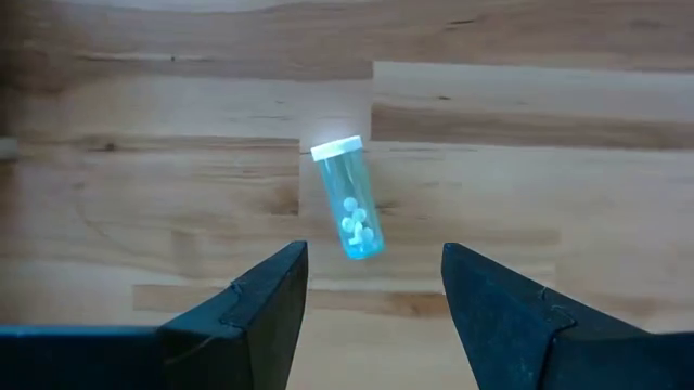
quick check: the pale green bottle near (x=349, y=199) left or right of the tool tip Left
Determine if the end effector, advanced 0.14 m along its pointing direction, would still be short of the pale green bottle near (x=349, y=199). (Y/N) N
